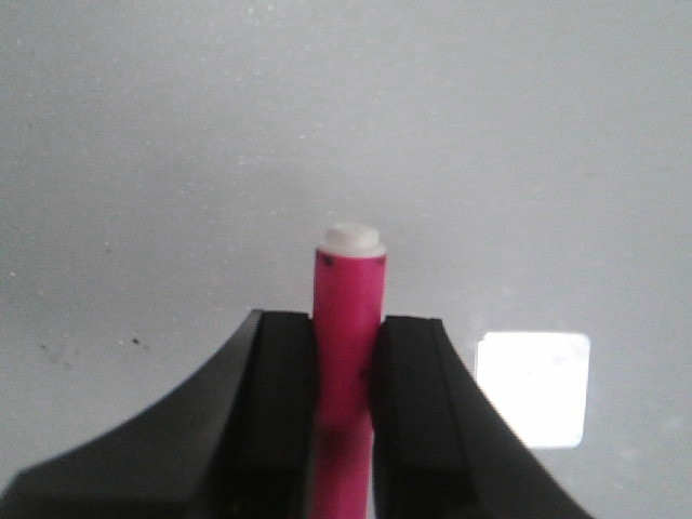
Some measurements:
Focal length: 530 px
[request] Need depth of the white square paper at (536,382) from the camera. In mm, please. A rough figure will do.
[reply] About 157 mm
